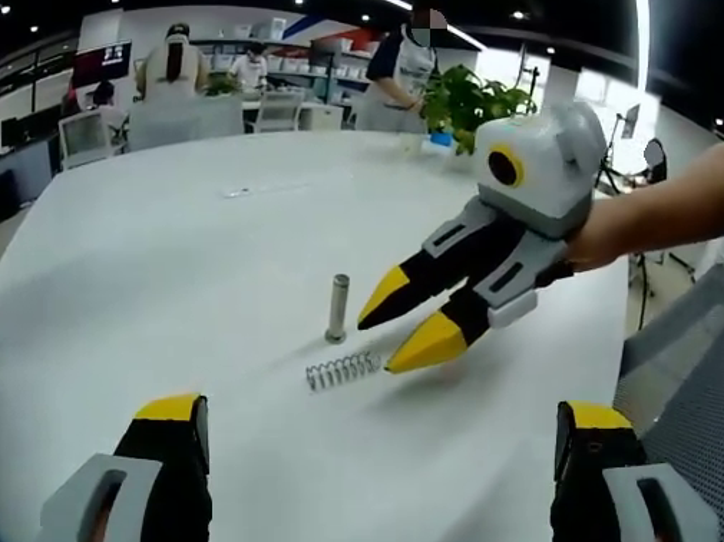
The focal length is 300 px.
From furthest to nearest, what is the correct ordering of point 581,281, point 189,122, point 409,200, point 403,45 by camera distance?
1. point 403,45
2. point 189,122
3. point 409,200
4. point 581,281

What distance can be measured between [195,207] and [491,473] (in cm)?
49.2

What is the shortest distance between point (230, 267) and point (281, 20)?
17.739 feet

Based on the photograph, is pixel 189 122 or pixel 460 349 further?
pixel 189 122

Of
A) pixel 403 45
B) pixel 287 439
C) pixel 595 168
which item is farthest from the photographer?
pixel 403 45

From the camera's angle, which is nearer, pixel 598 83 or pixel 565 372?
pixel 565 372

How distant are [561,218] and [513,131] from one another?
58 mm

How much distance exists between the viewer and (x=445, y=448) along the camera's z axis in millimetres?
163

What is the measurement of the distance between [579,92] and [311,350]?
5691mm

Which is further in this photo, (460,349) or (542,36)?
(542,36)

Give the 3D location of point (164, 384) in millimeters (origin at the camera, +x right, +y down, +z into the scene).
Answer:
(-143, 81, 172)

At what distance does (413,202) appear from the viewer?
533 millimetres

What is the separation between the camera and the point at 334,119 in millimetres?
2994

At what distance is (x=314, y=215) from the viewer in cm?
43.4

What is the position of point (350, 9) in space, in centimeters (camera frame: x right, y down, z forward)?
(-34.8, -459.6, 386.9)

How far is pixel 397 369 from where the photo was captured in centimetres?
17.1

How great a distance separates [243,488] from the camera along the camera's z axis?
0.13 metres

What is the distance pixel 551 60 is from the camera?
349.6 cm

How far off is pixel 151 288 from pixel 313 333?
176mm

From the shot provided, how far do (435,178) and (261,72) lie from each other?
3.65 meters

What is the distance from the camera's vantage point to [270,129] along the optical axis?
264.0 cm

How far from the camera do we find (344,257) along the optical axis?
1.138 feet

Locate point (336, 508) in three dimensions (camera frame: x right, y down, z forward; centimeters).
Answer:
(-1.8, 12.8, 12.7)
